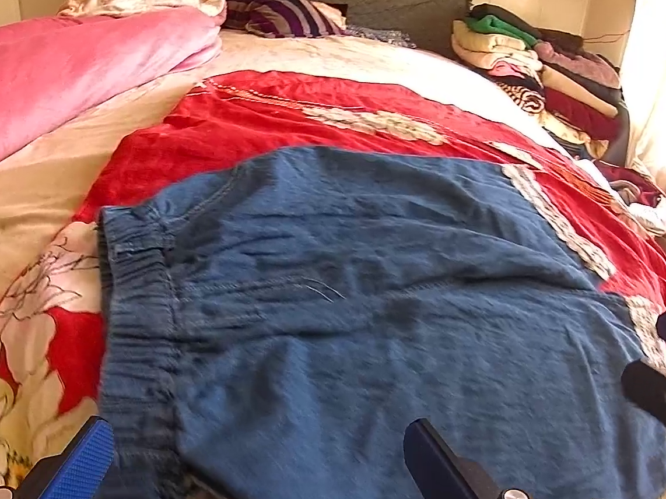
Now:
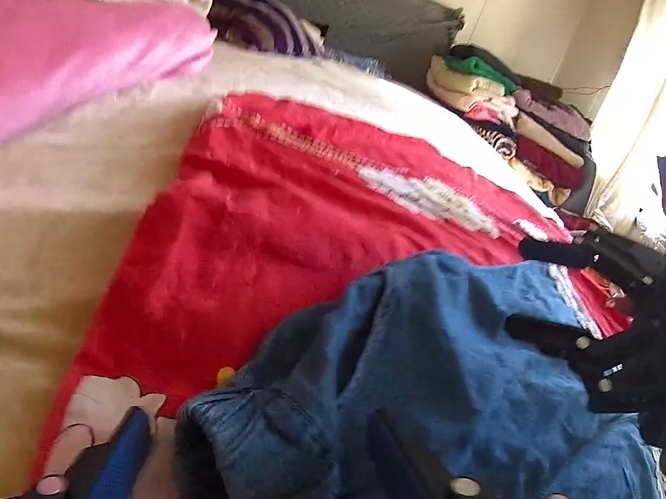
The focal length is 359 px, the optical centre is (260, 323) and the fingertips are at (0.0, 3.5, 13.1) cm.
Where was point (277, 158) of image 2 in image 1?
[228, 109]
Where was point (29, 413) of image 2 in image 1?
[42, 243]
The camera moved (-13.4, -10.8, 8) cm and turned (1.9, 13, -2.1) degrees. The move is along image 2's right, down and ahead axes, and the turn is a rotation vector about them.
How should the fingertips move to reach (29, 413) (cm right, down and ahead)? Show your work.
Match in image 1: (42, 243)
Lens distortion: too large to triangulate
Depth by eye ~ 13.2 cm
Right of the camera ~ -10.3 cm
Down from the camera ~ 4.0 cm
Offset = (right, down, depth) - fingertips = (-10.3, 4.0, 13.2) - (0.0, 3.5, 13.1) = (-10.3, 0.5, 0.1) cm
If I closed now, would that point be between the fingertips? no
